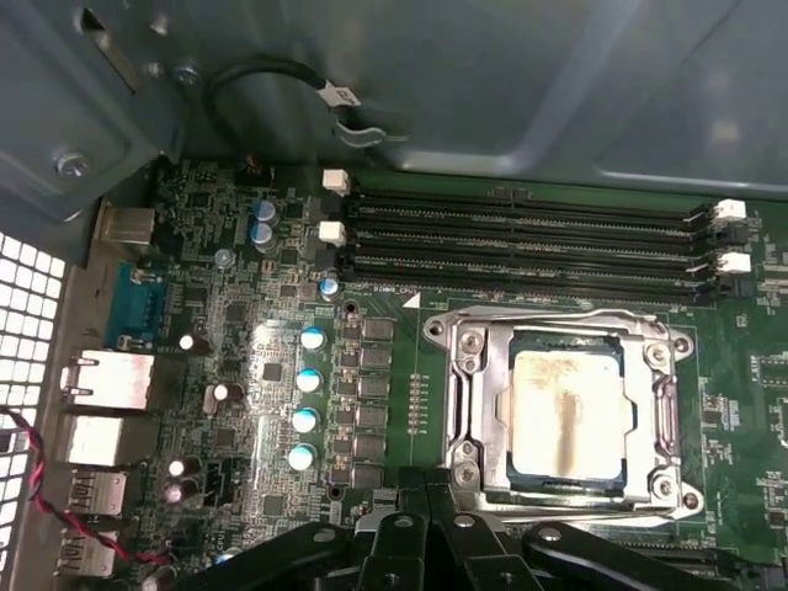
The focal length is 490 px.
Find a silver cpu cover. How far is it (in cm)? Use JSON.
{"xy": [562, 427], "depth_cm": 17.0}
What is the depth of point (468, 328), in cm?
18.0
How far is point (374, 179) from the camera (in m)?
0.193
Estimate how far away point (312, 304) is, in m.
0.184
